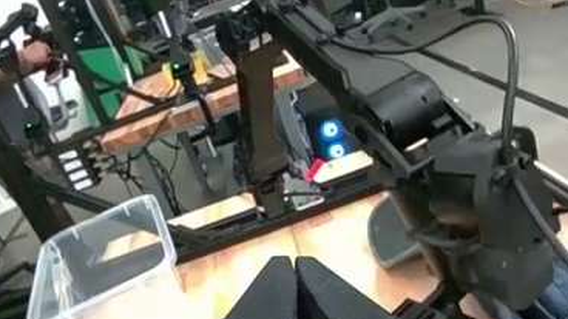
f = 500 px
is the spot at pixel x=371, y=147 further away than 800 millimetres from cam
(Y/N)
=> N
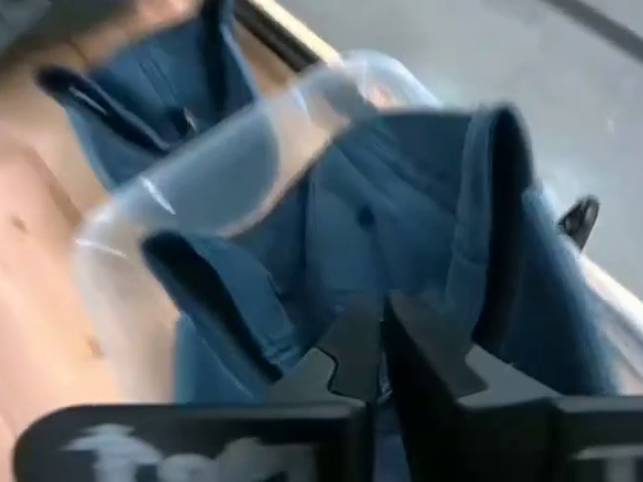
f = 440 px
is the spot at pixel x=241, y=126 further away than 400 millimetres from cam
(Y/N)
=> N
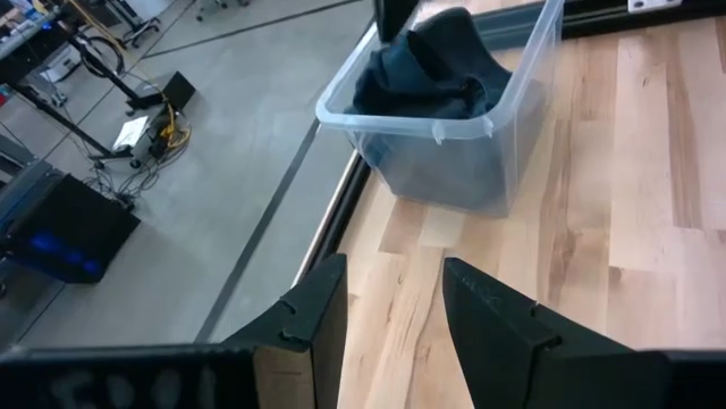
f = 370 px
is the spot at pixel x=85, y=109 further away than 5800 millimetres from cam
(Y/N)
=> N
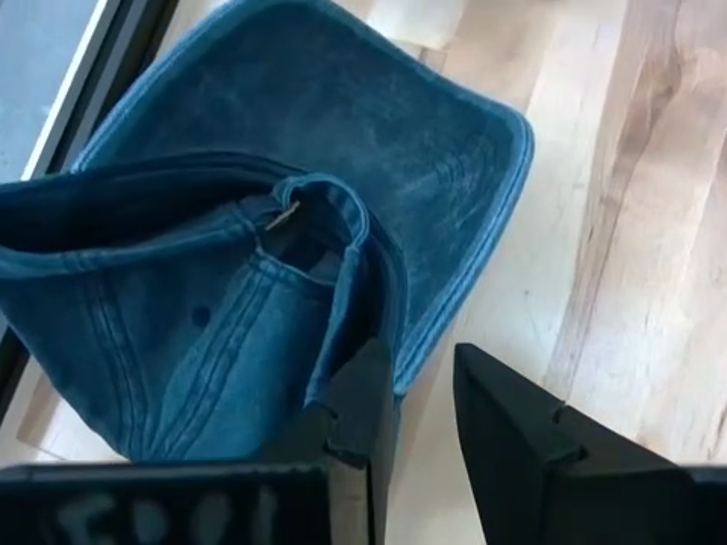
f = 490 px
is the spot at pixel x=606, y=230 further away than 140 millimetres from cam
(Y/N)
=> Y
